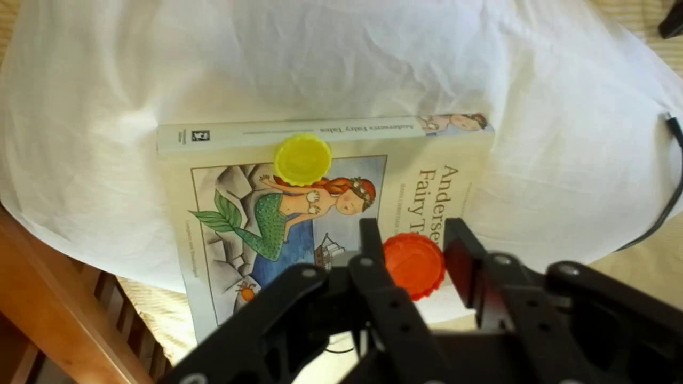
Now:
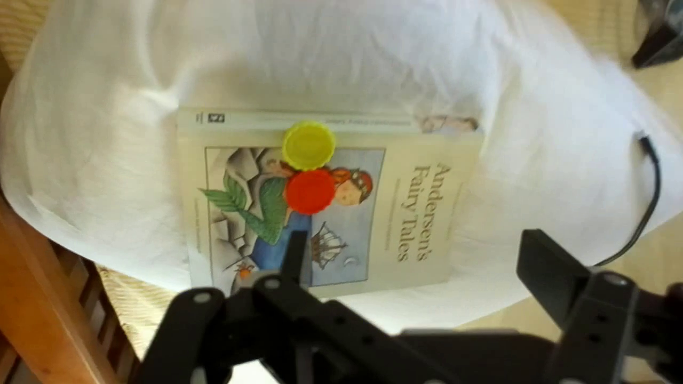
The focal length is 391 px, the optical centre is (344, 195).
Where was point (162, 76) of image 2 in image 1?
[135, 95]
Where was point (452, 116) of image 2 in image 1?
[458, 113]
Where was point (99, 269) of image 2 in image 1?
hidden
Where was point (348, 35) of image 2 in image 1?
[338, 36]
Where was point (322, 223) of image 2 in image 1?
[324, 235]
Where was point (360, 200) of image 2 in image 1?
[364, 209]
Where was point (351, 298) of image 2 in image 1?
hidden
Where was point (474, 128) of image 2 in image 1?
[482, 125]
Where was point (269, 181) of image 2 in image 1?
[263, 197]
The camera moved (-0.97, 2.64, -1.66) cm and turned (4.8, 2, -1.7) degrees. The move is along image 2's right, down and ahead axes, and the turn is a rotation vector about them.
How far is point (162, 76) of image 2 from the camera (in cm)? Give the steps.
Same point in image 1: (135, 95)
Lens distortion: small
Without the rotation = (135, 95) rotated by (-4.8, -2, 1.7) degrees = (124, 121)
Disparity in y = 121 − 76 = 45 px
Pixels from centre = 121 − 195 = -74 px
Depth = (focal length × move down − pixels from centre × move ahead) ÷ disparity = (391 × 2.64 − (-74) × (-1.66)) ÷ 45 = (1032.24 − 122.84) ÷ 45 = 909.4 ÷ 45 = 20.2 cm
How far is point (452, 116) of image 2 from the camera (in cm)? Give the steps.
Same point in image 1: (458, 113)
Lens distortion: small
Without the rotation = (458, 113) rotated by (-4.8, -2, 1.7) degrees = (444, 150)
Disparity in y = 150 − 116 = 34 px
Pixels from centre = 150 − 195 = -45 px
Depth = (focal length × move down − pixels from centre × move ahead) ÷ disparity = (391 × 2.64 − (-45) × (-1.66)) ÷ 34 = (1032.24 − 74.7) ÷ 34 = 957.54 ÷ 34 = 28.2 cm
